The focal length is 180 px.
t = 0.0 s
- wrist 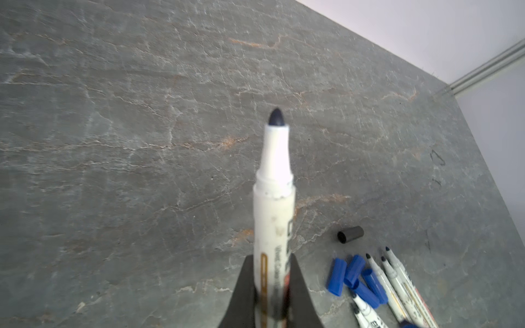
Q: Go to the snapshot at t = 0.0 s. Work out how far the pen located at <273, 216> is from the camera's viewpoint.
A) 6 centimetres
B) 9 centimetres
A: A) 6 centimetres
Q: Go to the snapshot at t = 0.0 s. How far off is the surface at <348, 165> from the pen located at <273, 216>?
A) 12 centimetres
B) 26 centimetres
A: B) 26 centimetres
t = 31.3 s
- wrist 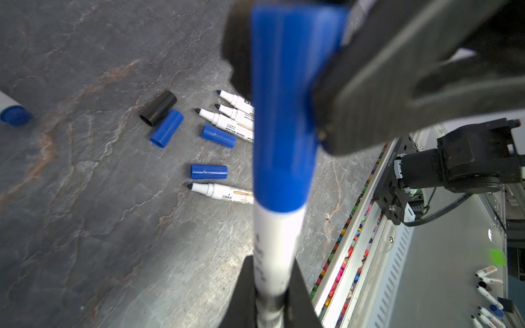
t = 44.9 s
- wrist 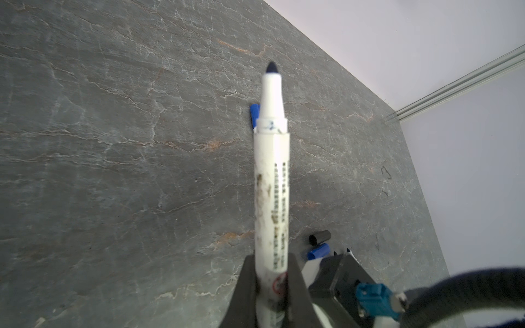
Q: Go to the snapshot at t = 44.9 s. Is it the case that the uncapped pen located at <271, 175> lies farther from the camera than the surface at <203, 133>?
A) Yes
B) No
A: B) No
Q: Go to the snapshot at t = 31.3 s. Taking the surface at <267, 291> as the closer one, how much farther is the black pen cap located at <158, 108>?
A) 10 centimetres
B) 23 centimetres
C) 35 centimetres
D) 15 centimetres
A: A) 10 centimetres
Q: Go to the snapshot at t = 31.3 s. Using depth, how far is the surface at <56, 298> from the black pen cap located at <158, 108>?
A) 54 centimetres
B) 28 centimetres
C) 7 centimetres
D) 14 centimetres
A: D) 14 centimetres
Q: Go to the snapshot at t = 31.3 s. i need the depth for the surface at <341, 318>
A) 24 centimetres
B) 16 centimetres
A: A) 24 centimetres
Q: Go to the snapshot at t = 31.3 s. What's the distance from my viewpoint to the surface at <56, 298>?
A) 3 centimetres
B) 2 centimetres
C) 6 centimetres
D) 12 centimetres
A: D) 12 centimetres
